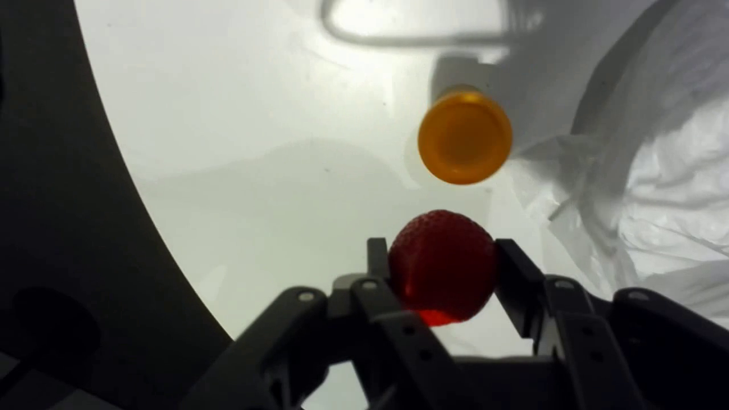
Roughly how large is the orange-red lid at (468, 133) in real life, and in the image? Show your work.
Real size ~ 5.0 cm
Opposite edges: (433, 174), (496, 103)
Apparent size = sqrt((496 - 433)**2 + (174 - 103)**2) = 95 px
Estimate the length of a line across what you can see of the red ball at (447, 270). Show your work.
Real size ~ 3.9 cm
Opposite edges: (398, 233), (487, 300)
Apparent size = sqrt((487 - 398)**2 + (300 - 233)**2) = 111 px
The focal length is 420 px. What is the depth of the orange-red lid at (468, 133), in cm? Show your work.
Distance = focal length * real size / apparent size = 420 * 5.0 / 95 = 22.1 cm
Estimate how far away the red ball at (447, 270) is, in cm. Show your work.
Distance = focal length * real size / apparent size = 420 * 3.9 / 111 = 14.8 cm
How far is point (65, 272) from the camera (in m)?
1.488
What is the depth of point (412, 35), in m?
0.254
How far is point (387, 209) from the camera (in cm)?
31.5
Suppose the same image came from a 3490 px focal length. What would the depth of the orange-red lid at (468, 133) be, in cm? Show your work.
Distance = focal length * real size / apparent size = 3490 * 5.0 / 95 = 183.7 cm
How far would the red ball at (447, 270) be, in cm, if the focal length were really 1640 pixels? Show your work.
Distance = focal length * real size / apparent size = 1640 * 3.9 / 111 = 57.6 cm
